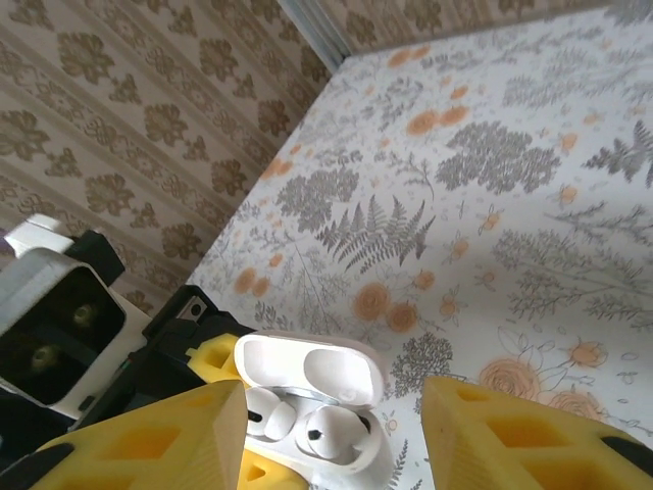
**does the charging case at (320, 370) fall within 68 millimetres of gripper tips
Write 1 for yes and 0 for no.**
1

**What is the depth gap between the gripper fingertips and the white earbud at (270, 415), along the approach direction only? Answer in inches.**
1.0 inches

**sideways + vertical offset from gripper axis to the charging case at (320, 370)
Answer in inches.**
0.1 inches to the left, 0.9 inches down

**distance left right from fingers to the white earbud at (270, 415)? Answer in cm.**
2.0 centimetres to the left

